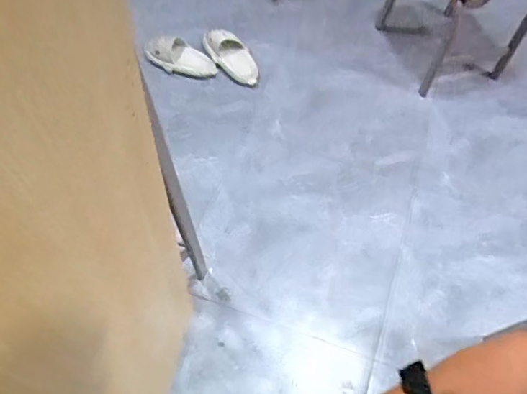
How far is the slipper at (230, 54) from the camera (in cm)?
178.4
